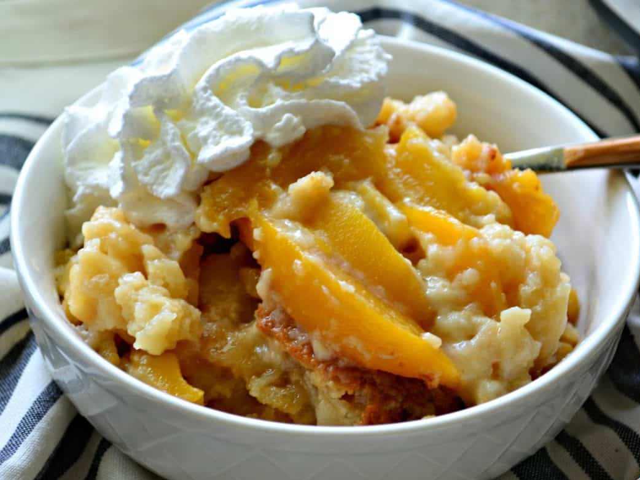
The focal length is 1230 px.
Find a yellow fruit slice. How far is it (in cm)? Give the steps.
Location: (342, 308)
Opposite edges: (239, 225), (454, 386)
Size in pixels = √((454 - 239)² + (386 - 225)²) = 269 px
Actual size ≈ 6.0 cm
Depth = focal length × actual size / size in pixels = 1230 × 6.0 / 269 = 27.4 cm
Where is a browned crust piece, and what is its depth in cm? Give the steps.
Location: (362, 381)
Opposite edges: (257, 324), (454, 410)
Size in pixels = √((454 - 257)² + (410 - 324)²) = 215 px
Actual size ≈ 4.9 cm
Depth = focal length × actual size / size in pixels = 1230 × 4.9 / 215 = 28.0 cm
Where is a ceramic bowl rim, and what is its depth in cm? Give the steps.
Location: (328, 430)
Opposite edges: (37, 311), (634, 293)
Size in pixels = √((634 - 37)² + (311 - 293)²) = 597 px
Actual size ≈ 13.3 cm
Depth = focal length × actual size / size in pixels = 1230 × 13.3 / 597 = 27.4 cm
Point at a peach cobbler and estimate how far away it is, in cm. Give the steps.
Location: (334, 276)
Opposite edges: (65, 302), (555, 258)
Size in pixels = √((555 - 65)² + (302 - 258)²) = 492 px
Actual size ≈ 11.5 cm
Depth = focal length × actual size / size in pixels = 1230 × 11.5 / 492 = 28.8 cm
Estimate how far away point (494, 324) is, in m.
0.278
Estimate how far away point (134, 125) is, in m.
0.300
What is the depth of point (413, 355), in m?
0.271
